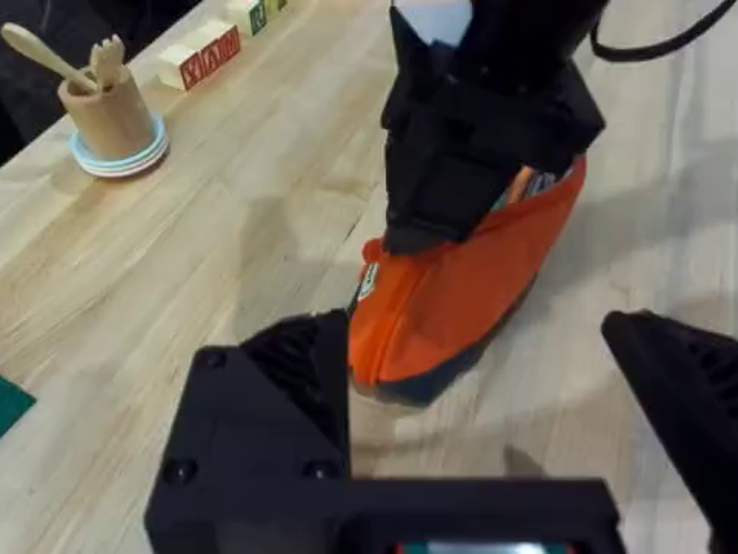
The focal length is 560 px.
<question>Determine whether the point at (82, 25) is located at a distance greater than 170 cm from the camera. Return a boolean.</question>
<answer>true</answer>
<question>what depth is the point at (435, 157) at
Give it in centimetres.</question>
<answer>The depth is 22.0 cm.</answer>
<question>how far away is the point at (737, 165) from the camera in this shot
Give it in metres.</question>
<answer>Its depth is about 0.505 m.</answer>
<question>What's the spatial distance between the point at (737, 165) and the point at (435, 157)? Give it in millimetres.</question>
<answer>That's roughly 416 mm.</answer>
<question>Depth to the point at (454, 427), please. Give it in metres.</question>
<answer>Estimated at 0.349 m.</answer>
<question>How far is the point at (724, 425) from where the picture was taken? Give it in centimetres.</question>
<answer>Close to 12.1 cm.</answer>
